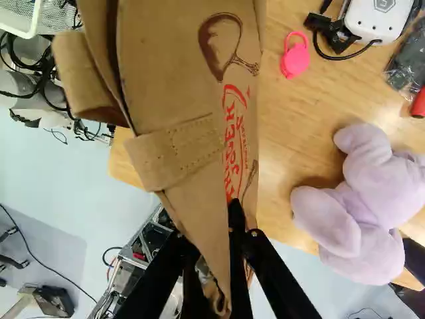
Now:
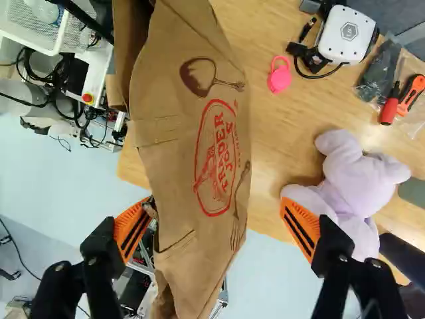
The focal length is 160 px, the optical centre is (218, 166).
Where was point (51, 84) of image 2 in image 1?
[40, 72]
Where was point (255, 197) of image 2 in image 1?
[262, 199]
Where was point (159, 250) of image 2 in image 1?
moved
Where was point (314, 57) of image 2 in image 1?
[338, 33]
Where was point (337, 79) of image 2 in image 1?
[364, 61]
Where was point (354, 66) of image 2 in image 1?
[386, 46]
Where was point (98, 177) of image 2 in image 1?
[99, 169]
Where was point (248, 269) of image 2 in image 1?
hidden
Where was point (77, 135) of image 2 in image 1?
[71, 128]
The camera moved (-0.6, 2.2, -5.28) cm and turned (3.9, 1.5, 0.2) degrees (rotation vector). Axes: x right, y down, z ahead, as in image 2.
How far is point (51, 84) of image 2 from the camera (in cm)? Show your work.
In image 1: (40, 72)
Lens distortion: too large to triangulate
Estimated depth ≈ 63.7 cm
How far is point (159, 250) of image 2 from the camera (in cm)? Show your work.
In image 1: it moved, so can't triangulate
Estimated depth ≈ 14.3 cm
